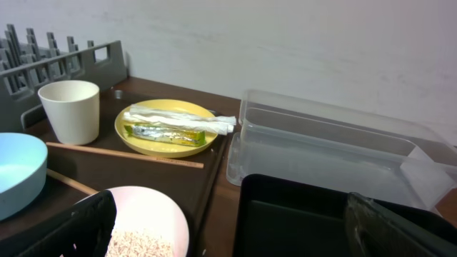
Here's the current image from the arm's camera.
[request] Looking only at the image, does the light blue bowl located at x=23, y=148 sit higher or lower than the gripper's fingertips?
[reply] In the image, the light blue bowl located at x=23, y=148 appears higher than the gripper's fingertips.
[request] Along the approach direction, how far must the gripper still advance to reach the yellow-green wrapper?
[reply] Close to 26.7 cm.
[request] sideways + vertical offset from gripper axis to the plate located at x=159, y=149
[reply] The in-plane displacement from the gripper axis to the plate located at x=159, y=149 amounts to 11.1 cm to the left and 11.8 cm down.
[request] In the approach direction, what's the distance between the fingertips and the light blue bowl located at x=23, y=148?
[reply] 17.7 cm more.
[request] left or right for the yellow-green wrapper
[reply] Easy: left.
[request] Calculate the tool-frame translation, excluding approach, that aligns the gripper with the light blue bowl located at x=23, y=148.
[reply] It's 25.6 cm to the left and 7.3 cm down in the gripper's frame.
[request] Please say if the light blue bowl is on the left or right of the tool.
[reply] Left, judging by the image.
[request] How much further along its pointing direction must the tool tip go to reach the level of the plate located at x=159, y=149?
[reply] The plate located at x=159, y=149: 25.6 cm.
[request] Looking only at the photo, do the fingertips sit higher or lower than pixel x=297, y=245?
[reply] The fingertips are higher in the photo.
